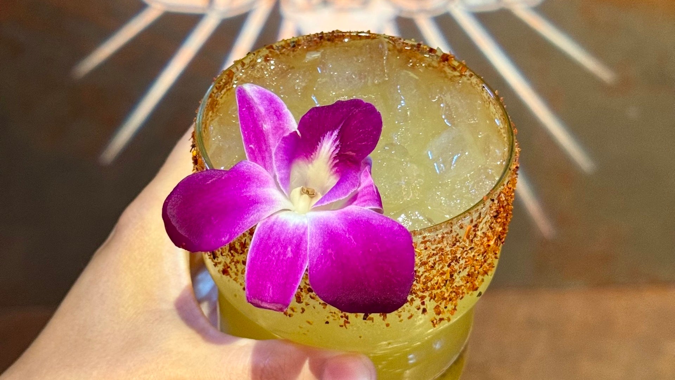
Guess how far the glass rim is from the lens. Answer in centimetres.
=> 32.0 centimeters
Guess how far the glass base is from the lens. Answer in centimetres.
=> 31.3 centimeters
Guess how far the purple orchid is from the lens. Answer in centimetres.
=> 25.5 centimeters
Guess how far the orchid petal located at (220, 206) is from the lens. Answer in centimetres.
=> 25.0 centimeters
